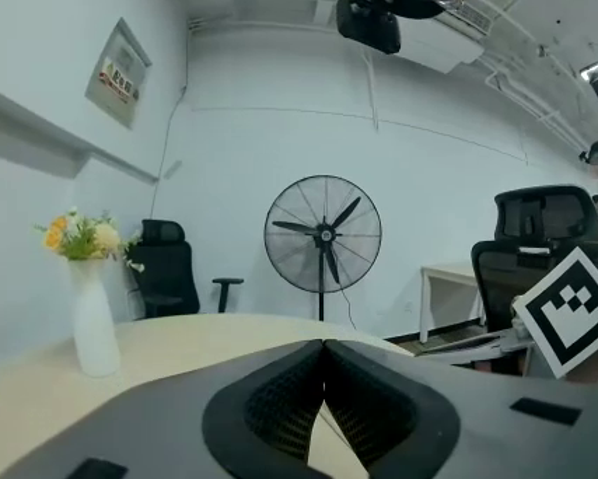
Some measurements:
What's the camera's distance to the spot at pixel (497, 188)? Use meters. Round it.

2.0

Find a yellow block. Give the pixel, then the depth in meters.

Not in frame.

